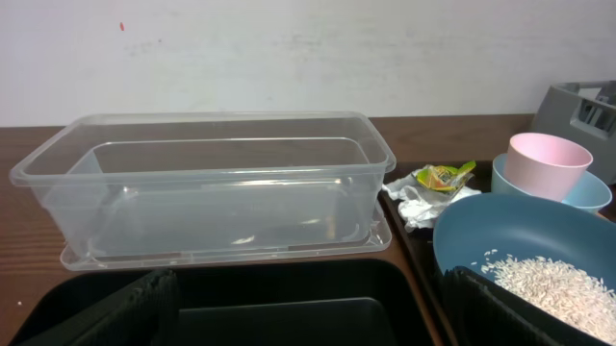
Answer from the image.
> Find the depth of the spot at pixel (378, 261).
0.252 meters.
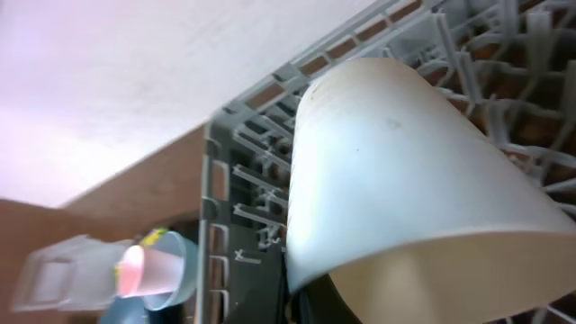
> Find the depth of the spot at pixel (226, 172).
0.428 meters.
